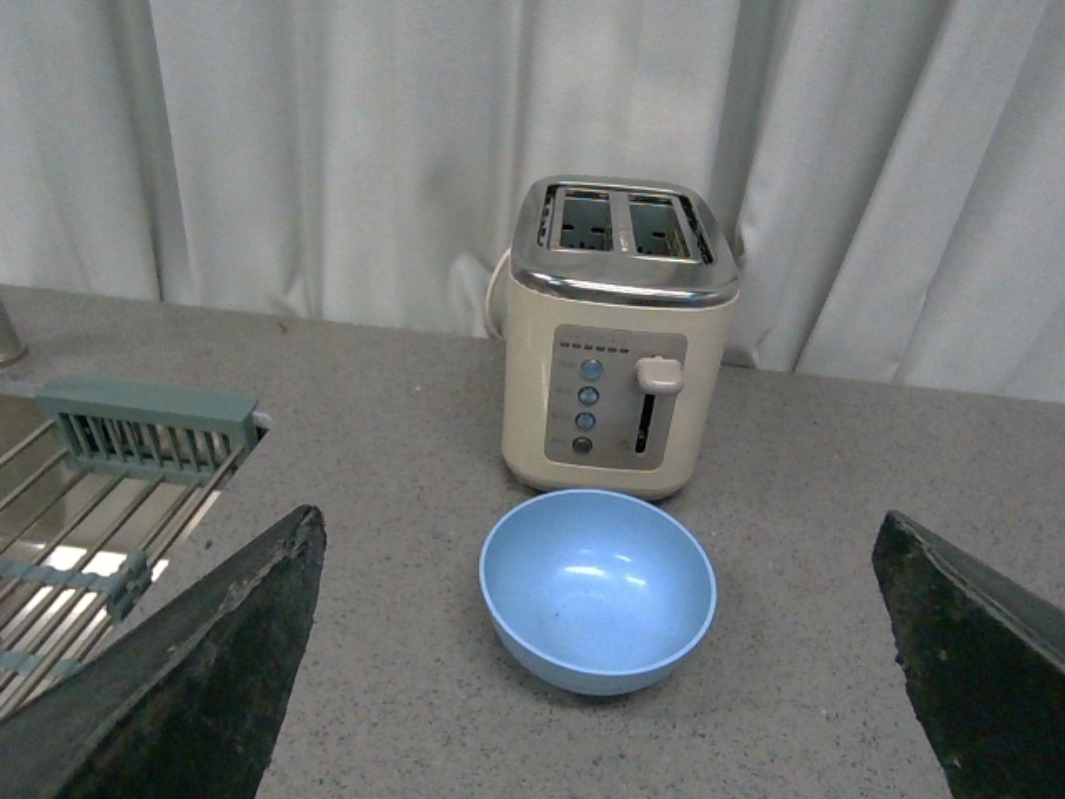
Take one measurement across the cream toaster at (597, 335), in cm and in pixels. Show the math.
Physical span ≈ 14.0 cm
Edge pixels: (507, 327), (722, 347)
Span in the image = sqrt((722 - 507)^2 + (347 - 327)^2) = 216 px
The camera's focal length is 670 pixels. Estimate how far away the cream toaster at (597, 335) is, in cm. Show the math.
Depth = focal length * physical span / span in the image = 670 * 14.0 / 216 = 43.4 cm
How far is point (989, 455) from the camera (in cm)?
59.1
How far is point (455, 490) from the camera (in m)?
0.507
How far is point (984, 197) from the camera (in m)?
0.577
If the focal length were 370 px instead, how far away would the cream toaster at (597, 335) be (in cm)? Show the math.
Depth = focal length * physical span / span in the image = 370 * 14.0 / 216 = 24.0 cm
